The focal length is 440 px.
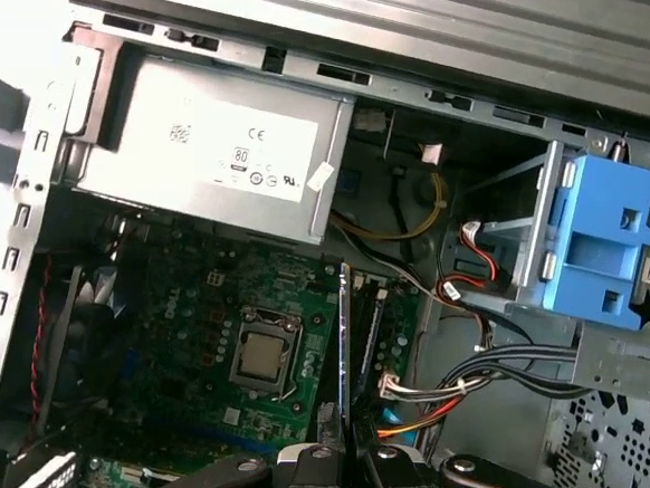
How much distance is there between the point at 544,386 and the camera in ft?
0.91

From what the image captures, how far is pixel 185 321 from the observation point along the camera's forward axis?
0.37m

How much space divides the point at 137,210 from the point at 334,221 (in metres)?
0.15

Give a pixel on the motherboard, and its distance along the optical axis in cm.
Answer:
(231, 313), 36.7 cm

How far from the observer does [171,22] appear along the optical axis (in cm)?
22.2

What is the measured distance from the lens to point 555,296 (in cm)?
22.0

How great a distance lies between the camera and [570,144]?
0.23 m

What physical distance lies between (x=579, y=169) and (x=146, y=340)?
332 millimetres

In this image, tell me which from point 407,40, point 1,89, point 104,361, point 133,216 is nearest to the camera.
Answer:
point 407,40

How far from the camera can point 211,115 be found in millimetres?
231

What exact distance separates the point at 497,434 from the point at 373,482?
0.35 m

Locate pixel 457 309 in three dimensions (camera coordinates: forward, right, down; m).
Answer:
(0.386, 0.115, 0.057)

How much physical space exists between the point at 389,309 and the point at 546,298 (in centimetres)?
16.0

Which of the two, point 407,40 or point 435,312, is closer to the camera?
point 407,40

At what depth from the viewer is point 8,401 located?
21.9 centimetres

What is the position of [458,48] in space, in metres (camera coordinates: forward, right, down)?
(0.219, 0.066, -0.096)

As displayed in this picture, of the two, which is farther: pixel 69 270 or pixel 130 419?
pixel 130 419

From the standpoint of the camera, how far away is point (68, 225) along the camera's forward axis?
24.3 cm
